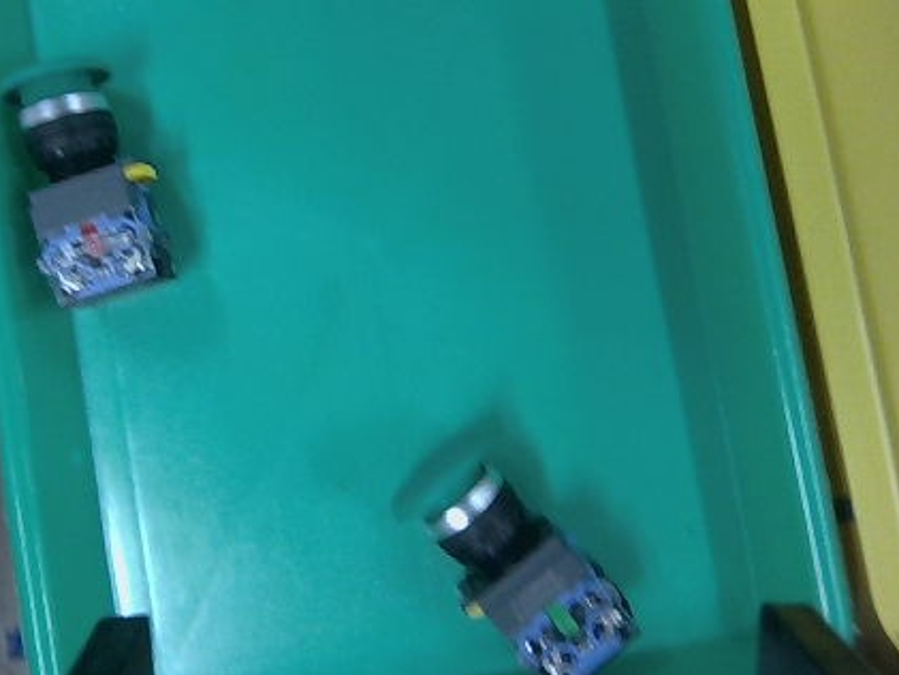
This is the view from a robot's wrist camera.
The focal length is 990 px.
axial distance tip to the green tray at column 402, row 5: 19.7 cm
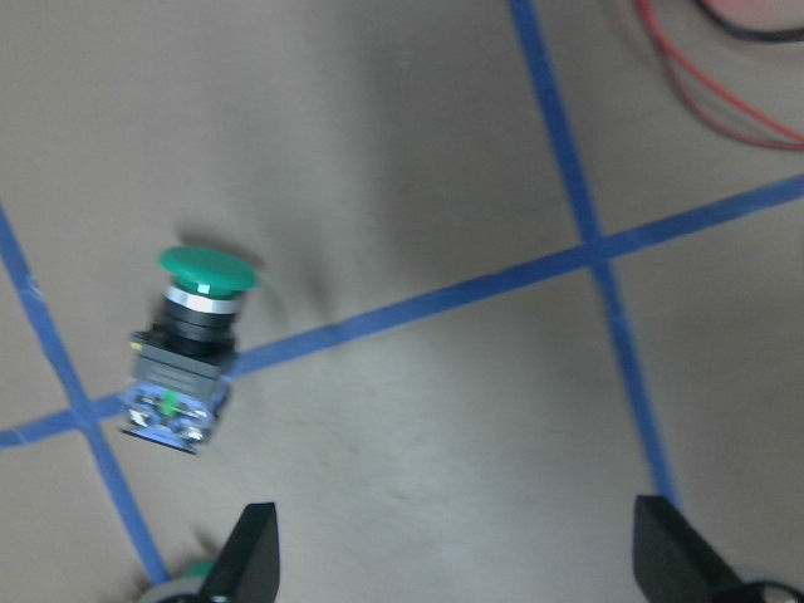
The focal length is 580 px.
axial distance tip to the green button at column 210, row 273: 6.9 cm
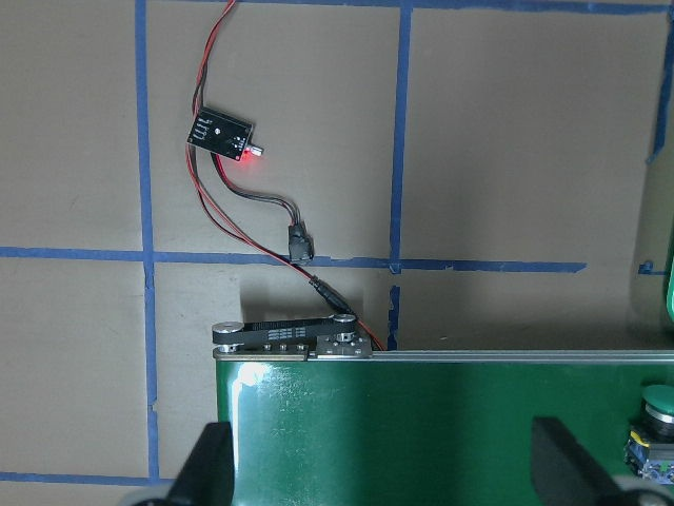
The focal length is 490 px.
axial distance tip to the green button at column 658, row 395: 25.3 cm
